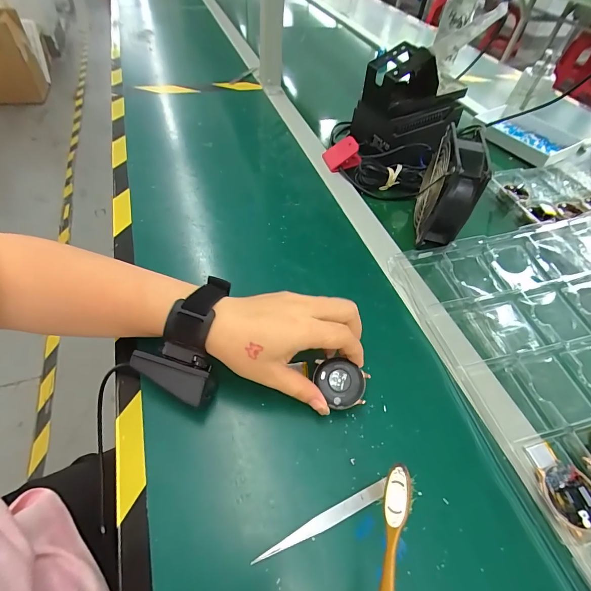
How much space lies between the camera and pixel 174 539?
23.0 centimetres

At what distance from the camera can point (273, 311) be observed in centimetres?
26.8

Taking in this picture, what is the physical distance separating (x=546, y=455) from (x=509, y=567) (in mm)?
96

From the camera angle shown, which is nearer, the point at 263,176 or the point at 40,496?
the point at 40,496

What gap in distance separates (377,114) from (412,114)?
5.6 cm

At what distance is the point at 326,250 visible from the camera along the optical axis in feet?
1.420

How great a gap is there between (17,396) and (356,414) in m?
1.162

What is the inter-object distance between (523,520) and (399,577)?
107 millimetres

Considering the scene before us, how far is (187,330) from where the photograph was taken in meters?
0.263

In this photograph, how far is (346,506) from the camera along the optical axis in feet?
0.818

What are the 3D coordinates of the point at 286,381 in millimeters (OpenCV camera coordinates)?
(-7, 69, 269)

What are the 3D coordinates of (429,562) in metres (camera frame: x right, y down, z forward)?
(0.093, 0.186, 0.233)

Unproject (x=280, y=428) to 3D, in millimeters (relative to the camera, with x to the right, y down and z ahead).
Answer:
(-13, 111, 282)

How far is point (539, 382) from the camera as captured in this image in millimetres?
327

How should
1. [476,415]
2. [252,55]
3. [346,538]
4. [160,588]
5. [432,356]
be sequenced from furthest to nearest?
[252,55] > [432,356] > [476,415] > [346,538] > [160,588]

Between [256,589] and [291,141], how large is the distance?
1.989ft

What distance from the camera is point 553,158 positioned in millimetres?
615

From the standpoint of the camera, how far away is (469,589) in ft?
0.742

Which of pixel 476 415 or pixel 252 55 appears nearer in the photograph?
pixel 476 415

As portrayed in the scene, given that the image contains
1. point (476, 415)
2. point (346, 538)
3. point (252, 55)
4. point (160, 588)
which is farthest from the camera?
point (252, 55)

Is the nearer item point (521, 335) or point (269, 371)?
point (269, 371)

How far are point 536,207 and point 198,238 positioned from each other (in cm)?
50.6

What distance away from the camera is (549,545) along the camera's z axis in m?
0.243
